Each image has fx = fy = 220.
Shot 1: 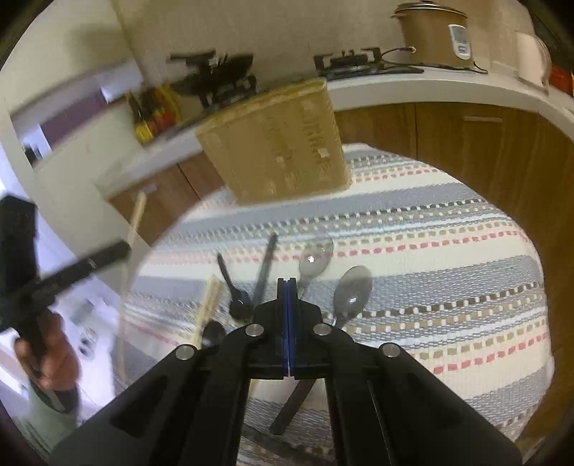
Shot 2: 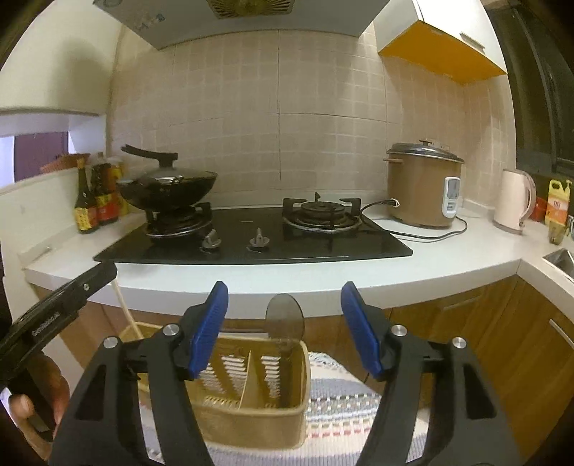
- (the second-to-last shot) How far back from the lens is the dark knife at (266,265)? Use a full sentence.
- In camera coordinates, the dark knife at (266,265) has a depth of 25.6cm.
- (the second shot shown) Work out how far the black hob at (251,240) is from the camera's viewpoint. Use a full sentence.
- The distance from the camera to the black hob at (251,240) is 44.2cm.
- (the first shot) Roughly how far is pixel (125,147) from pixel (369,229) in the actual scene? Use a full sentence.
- From pixel (125,147) to pixel (369,229) it is 97.3cm.
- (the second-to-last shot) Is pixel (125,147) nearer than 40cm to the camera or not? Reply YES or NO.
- NO.
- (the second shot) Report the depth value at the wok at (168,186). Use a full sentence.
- The wok at (168,186) sits 43.8cm from the camera.
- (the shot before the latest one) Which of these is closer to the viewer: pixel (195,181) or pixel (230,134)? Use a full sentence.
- Out of pixel (195,181) and pixel (230,134), closest to the camera is pixel (230,134).
